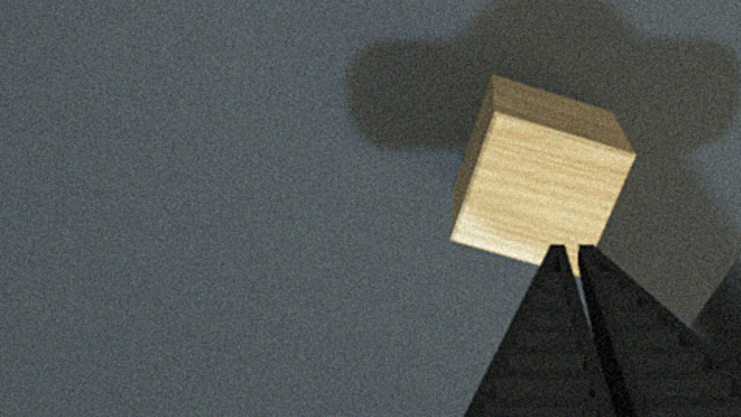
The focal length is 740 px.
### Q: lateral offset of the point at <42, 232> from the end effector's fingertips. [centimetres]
18.4 centimetres left

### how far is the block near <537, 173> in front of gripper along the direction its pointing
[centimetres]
approximately 6.5 centimetres

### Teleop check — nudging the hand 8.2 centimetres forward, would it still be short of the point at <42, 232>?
yes

